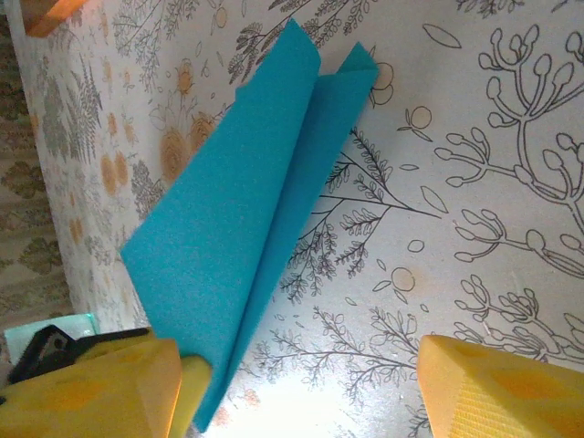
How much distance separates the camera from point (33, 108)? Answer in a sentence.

It's roughly 55.8 centimeters from the lens.

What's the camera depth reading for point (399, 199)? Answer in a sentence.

The depth is 12.1 centimeters.

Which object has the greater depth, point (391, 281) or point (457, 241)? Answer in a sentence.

It would be point (391, 281).

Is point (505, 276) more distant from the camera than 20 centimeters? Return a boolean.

false

